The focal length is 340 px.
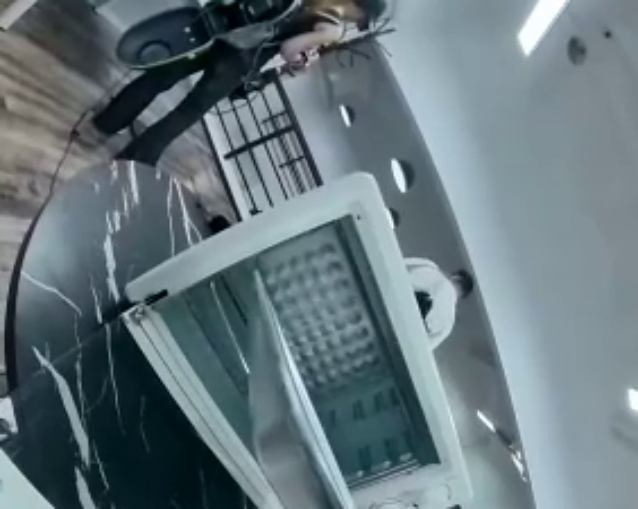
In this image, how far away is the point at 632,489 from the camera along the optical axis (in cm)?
249.4

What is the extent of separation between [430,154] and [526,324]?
2008 millimetres

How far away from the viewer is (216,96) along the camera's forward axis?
1735mm

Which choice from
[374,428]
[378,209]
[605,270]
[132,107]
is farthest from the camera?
[605,270]

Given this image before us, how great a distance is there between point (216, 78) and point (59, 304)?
1724mm

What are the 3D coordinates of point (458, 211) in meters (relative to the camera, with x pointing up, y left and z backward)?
(0.478, -1.367, -3.359)

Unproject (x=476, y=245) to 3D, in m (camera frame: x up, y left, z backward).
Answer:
(0.150, -1.560, -3.301)

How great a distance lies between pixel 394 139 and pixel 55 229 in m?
4.289

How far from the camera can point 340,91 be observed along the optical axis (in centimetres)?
426.2

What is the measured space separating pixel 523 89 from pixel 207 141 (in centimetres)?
325.5

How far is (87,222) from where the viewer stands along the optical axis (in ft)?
1.088

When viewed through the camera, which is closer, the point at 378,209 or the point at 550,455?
the point at 378,209

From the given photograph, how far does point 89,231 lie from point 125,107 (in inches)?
70.18

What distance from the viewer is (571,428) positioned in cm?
299.9

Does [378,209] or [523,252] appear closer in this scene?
[378,209]

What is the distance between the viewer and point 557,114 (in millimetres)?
3081

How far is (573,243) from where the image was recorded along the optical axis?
309.8 cm

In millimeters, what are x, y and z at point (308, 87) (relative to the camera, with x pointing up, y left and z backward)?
(2070, 149, -4309)

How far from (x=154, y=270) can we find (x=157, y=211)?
22.3 cm

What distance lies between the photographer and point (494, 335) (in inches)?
125.74

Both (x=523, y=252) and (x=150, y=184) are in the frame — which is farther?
(x=523, y=252)

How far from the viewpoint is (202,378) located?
0.342 meters

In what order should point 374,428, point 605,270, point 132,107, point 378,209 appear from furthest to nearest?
point 605,270
point 132,107
point 374,428
point 378,209
